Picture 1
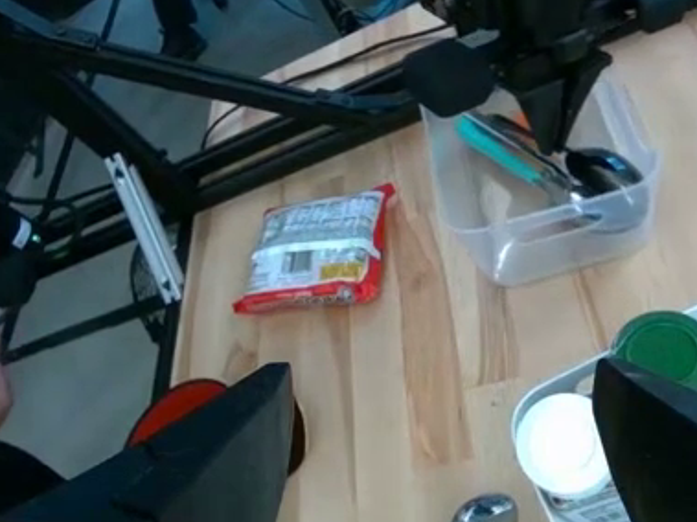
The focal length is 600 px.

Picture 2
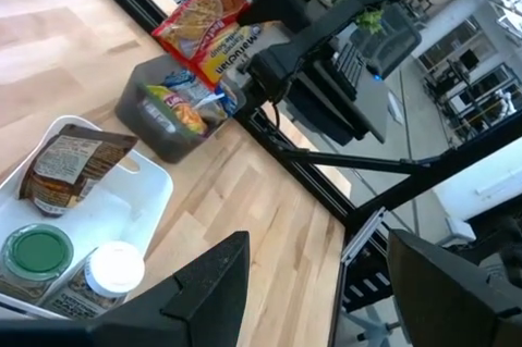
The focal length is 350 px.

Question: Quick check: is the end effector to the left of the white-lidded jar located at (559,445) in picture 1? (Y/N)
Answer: Y.

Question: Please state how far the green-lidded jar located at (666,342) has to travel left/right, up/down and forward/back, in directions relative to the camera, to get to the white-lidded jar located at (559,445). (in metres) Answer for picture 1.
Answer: Left: 0.048m, down: 0.045m and back: 0.002m.

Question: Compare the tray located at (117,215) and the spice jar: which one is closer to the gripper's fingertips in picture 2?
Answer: The spice jar.

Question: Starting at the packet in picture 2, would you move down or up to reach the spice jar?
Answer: Down.

